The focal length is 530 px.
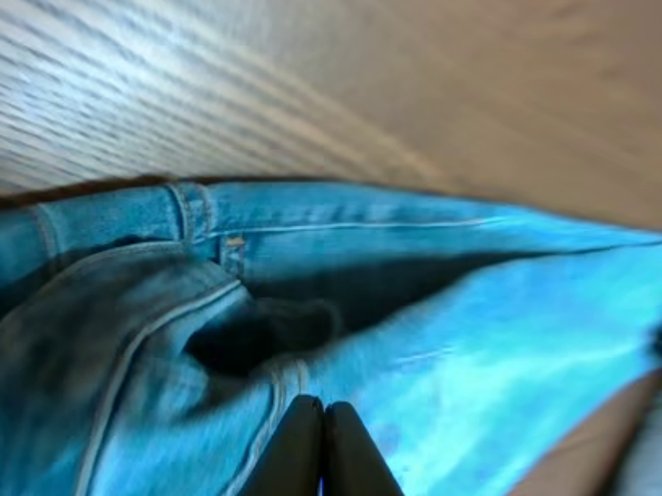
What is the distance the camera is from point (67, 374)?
0.478 ft

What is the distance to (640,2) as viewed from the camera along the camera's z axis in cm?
34.6

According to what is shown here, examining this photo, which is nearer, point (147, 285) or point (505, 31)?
point (147, 285)

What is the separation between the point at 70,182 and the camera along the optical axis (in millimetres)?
164

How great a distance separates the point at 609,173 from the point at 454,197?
185 mm

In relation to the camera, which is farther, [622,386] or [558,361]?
[622,386]

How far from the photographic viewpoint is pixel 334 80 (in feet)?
0.698

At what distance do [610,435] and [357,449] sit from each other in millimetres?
691

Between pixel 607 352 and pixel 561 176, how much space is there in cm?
25.4

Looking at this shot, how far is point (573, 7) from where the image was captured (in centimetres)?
30.1

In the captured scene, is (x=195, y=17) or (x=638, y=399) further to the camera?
(x=638, y=399)

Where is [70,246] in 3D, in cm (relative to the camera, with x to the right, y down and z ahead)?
(-8.2, -0.1, 16.4)

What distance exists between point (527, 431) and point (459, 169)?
29.1 centimetres

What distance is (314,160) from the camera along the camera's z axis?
0.221 meters

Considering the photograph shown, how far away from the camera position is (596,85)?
34.6 centimetres

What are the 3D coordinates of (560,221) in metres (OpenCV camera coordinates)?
(0.162, -0.019, 0.375)

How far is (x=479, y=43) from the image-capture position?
260 mm

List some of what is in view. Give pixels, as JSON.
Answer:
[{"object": "waist", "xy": [129, 348]}]
